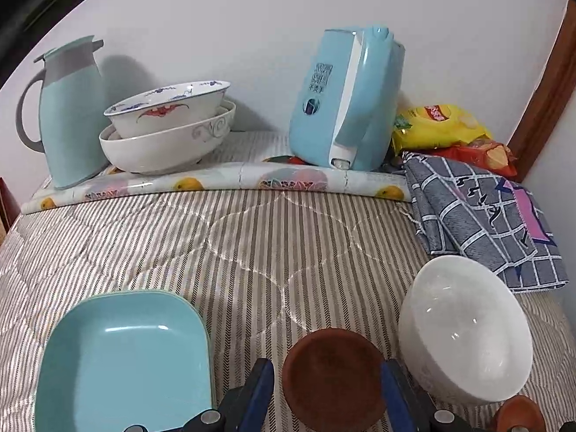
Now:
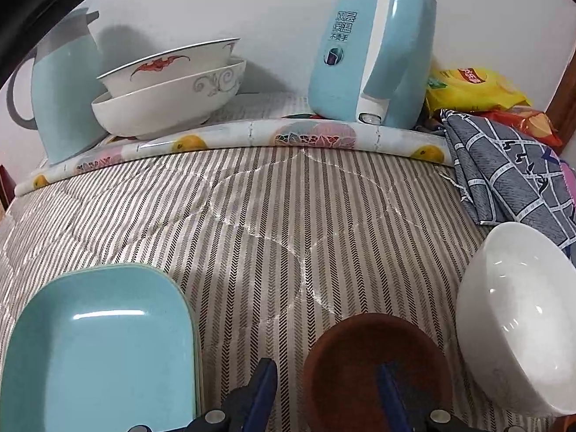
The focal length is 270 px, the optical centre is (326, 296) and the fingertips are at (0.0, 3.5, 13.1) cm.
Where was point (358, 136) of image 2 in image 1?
[329, 181]
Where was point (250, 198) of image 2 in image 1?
[241, 237]
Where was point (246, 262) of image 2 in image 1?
[239, 290]
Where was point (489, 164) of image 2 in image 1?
[440, 202]
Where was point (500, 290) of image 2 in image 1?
[434, 310]
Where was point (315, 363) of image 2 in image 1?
[292, 362]
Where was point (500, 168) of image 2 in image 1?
[448, 205]
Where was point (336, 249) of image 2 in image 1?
[308, 280]
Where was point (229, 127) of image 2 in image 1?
[222, 172]
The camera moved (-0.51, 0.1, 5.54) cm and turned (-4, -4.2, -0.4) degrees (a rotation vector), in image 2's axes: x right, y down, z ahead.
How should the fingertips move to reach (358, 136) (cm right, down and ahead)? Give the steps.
In image 1: (329, 181)
Lens distortion: too large to triangulate
Estimated depth ≈ 22.6 cm
Right of the camera ≈ 3.1 cm
Down from the camera ≈ -15.4 cm
From the fingertips = (right, down, depth) − fingertips = (3.1, -15.4, 22.6) − (0.0, 3.5, 13.1) = (3.1, -18.9, 9.5) cm
Would closing now pinch that exact spot? no
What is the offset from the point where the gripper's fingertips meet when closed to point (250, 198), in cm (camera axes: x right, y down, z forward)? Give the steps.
In image 1: (241, 237)
Lens distortion: too large to triangulate
Estimated depth ≈ 19.5 cm
Right of the camera ≈ -6.0 cm
Down from the camera ≈ -7.7 cm
From the fingertips = (right, down, depth) − fingertips = (-6.0, -7.7, 19.5) − (0.0, 3.5, 13.1) = (-6.0, -11.2, 6.4) cm
Would closing now pinch that exact spot? no
